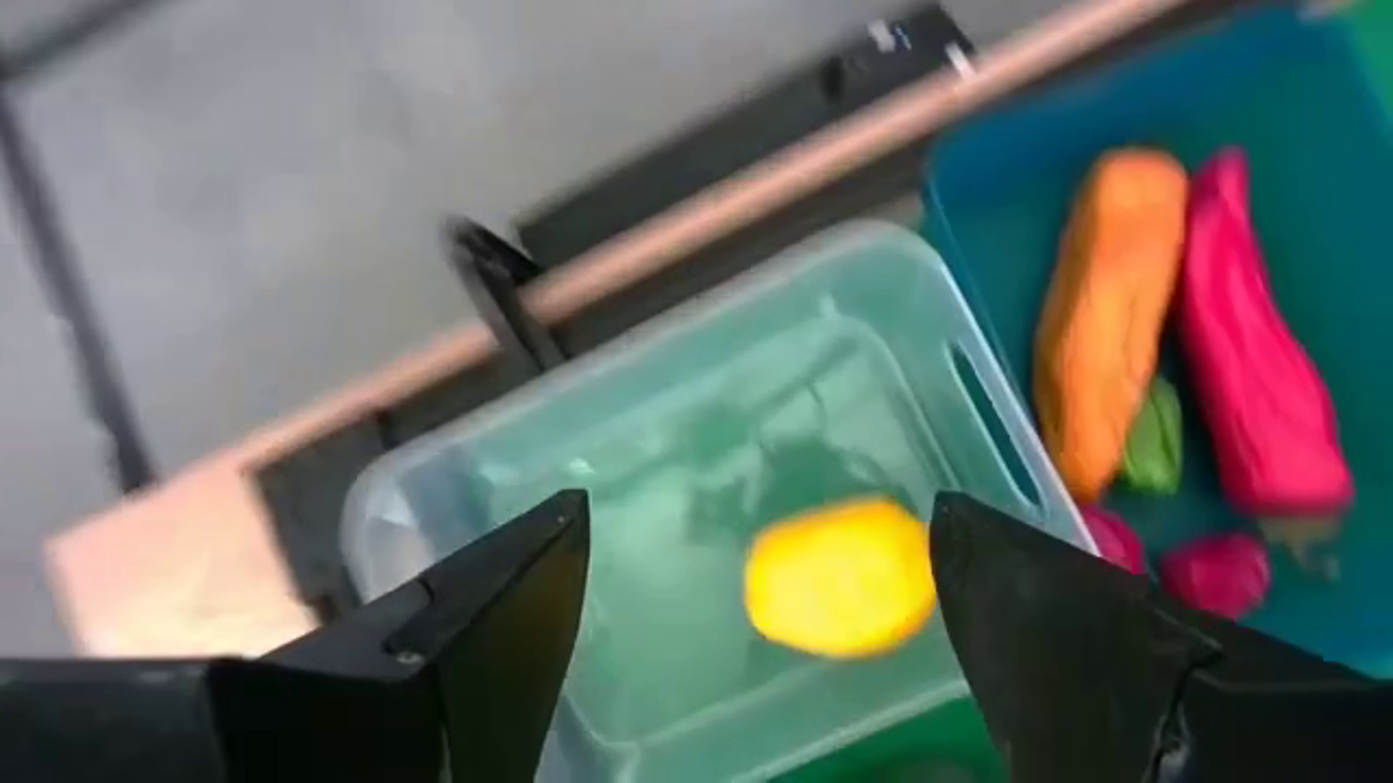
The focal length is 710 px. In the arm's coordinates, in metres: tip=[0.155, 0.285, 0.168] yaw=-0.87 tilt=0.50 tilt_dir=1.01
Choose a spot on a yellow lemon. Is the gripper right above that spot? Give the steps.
Yellow lemon: at (839, 577)
Where the gripper would land: (802, 499)
Offset right in the image: about 0.014 m
Offset up in the image: about -0.026 m
Image right, in the arm's axes = (cos(yaw), sin(yaw)) = (cos(-0.87), sin(-0.87)) = (0.645, -0.764)
Image up, in the arm's axes = (-sin(yaw), cos(yaw)) = (0.764, 0.645)
Move = offset right * image right + offset up * image up = 0.014 * (0.645, -0.764) + (-0.026) * (0.764, 0.645) = (-0.011, -0.027) m
New position = tip + move = (0.155, 0.285) + (-0.011, -0.027) = (0.144, 0.258) m
Length of the move = sqrt((-0.011)^2 + (-0.027)^2) = 0.029 m
Lined up (within 0.02 m)? 0.029 >= 0.02, so no
